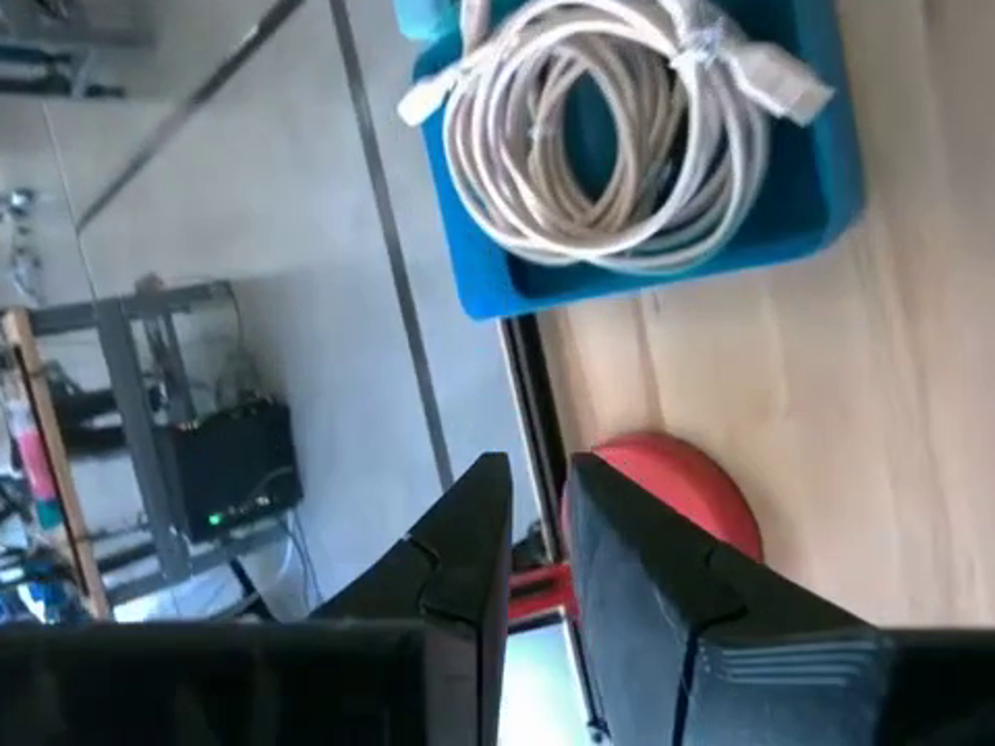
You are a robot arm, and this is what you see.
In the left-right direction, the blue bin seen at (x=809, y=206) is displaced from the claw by 16.3 centimetres to the right.
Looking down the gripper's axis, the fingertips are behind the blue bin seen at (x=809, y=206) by 26.7 centimetres.
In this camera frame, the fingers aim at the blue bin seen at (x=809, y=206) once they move up.
